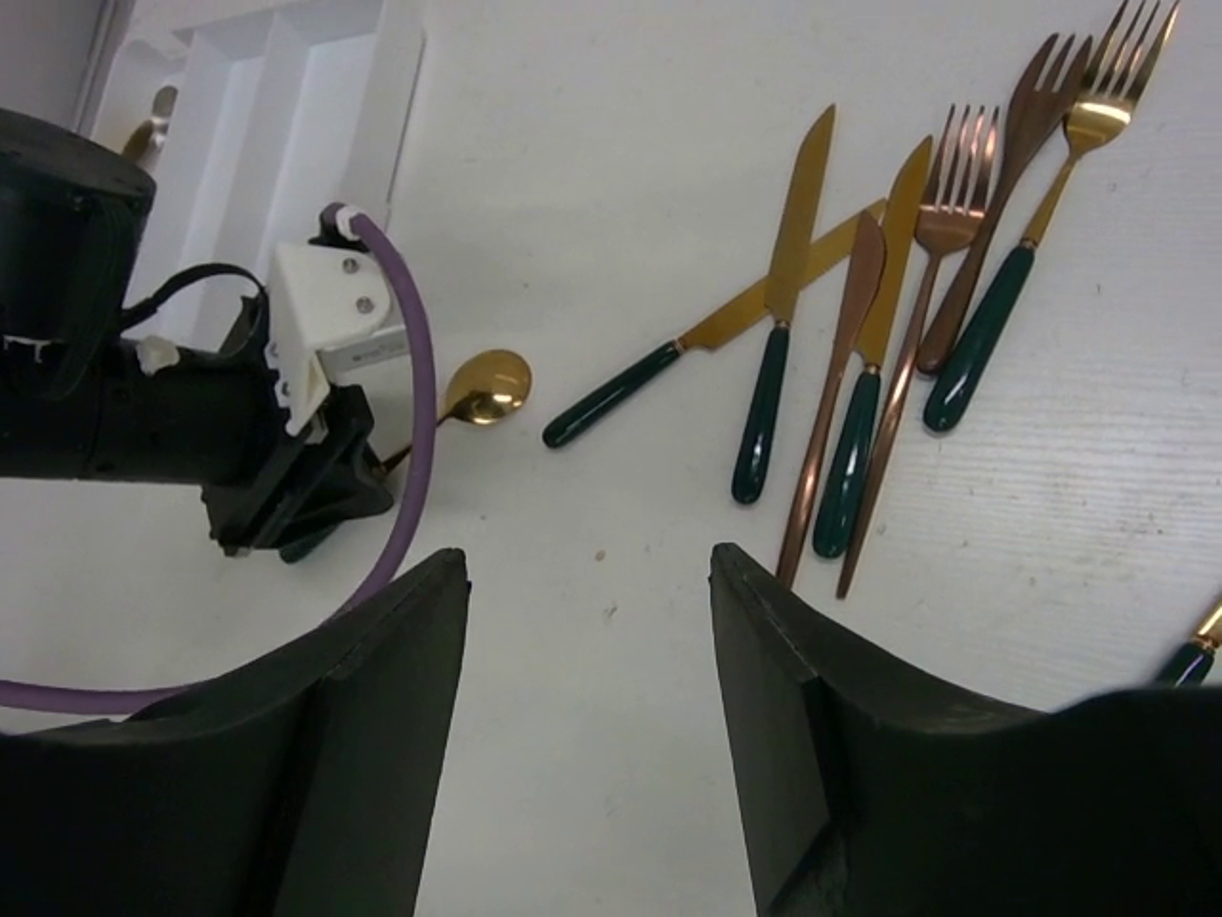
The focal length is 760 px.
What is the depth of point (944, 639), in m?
0.297
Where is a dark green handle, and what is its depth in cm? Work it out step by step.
Pixel: (951, 392)
Edge pixels: (933, 430), (1025, 247)
Span in pixels = sqrt((1025 - 933)^2 + (430 - 247)^2) = 205 px
Real span ≈ 8.5 cm
Depth = focal length * real span / span in pixels = 760 * 8.5 / 205 = 31.5 cm
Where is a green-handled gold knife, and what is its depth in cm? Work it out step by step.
Pixel: (846, 478)
Edge pixels: (828, 555), (921, 144)
Span in pixels = sqrt((921 - 828)^2 + (555 - 144)^2) = 421 px
Real span ≈ 19.2 cm
Depth = focal length * real span / span in pixels = 760 * 19.2 / 421 = 34.7 cm
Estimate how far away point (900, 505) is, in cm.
31.4
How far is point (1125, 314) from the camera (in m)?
0.295
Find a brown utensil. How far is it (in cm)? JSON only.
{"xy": [1045, 94], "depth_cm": 32.1}
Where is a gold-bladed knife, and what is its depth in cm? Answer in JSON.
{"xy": [745, 310], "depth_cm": 35.7}
